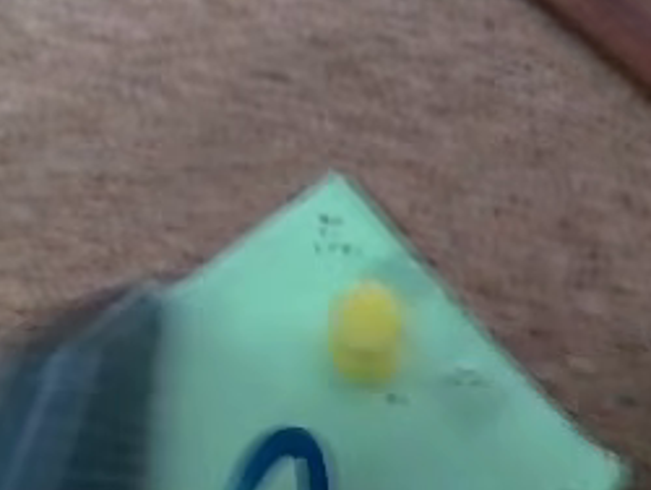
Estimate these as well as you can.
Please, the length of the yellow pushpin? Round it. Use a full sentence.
A ruler laid along the yellow pushpin would read about 1 cm.

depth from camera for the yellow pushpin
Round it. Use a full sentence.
By my estimate, the yellow pushpin is 11 cm from the camera.

